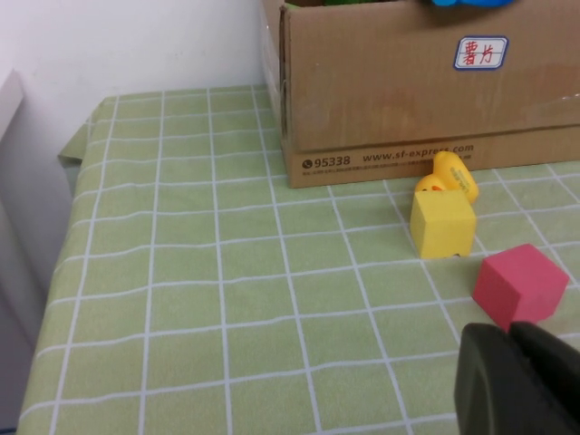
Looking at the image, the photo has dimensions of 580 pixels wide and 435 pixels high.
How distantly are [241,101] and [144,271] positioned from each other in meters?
0.290

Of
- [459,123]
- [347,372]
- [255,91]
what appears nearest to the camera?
[347,372]

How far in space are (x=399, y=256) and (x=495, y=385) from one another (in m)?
0.343

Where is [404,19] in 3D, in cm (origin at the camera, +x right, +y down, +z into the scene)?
(8.4, -14.7, 39.6)

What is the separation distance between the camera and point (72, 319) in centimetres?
38.3

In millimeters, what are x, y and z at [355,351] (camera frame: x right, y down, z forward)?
(44, 82, 356)

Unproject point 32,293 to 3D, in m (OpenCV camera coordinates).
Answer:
(-0.362, 0.098, 0.785)

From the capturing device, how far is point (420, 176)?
501mm

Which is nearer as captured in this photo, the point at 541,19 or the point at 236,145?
the point at 541,19

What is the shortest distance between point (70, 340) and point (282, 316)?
0.143 m

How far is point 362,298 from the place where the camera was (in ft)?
1.284

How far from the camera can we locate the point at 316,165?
47.8cm

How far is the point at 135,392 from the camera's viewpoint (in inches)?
13.24

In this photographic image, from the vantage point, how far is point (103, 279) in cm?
41.2

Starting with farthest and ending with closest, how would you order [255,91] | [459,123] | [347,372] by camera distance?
[255,91] > [459,123] > [347,372]

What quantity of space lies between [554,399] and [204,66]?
630 mm

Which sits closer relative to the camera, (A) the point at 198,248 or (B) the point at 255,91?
(A) the point at 198,248

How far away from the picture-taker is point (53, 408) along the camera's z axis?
1.080 ft

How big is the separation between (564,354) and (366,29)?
343 millimetres

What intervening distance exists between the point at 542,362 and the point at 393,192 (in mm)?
401

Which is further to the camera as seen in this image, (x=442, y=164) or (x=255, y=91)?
(x=255, y=91)

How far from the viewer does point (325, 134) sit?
17.91 inches

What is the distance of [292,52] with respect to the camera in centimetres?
40.0
